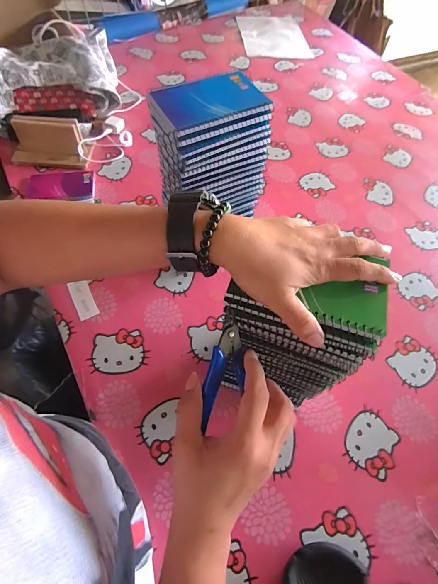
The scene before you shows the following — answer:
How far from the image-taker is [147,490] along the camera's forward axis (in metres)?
0.428

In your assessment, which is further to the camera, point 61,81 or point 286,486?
point 61,81

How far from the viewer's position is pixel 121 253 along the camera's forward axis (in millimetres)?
266

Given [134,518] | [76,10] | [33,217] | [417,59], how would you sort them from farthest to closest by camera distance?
[417,59], [76,10], [134,518], [33,217]

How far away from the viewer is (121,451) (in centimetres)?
45.0

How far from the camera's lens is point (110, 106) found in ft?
2.617

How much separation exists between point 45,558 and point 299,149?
33.80 inches

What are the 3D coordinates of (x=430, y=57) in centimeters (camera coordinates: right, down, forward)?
(123.8, -137.2, 191.4)

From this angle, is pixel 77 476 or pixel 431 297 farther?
pixel 431 297

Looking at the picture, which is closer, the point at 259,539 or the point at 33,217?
the point at 33,217

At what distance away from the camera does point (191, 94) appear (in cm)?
39.5

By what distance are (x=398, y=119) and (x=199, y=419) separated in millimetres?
1025

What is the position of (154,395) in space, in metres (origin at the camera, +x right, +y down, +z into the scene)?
(-0.096, 0.155, 0.489)

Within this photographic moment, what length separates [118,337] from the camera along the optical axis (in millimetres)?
532

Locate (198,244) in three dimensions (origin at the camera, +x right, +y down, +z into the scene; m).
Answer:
(-0.016, -0.035, 0.245)

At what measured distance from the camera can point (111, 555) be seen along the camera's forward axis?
0.262 meters

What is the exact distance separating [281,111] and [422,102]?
45.6cm

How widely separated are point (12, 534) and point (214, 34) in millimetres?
1368

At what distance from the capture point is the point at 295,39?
1.128 m

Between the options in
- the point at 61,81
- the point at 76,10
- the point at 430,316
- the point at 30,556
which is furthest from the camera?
the point at 76,10

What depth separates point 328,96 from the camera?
95.9cm

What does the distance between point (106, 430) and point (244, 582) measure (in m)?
0.251

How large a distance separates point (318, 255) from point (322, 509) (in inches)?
14.11
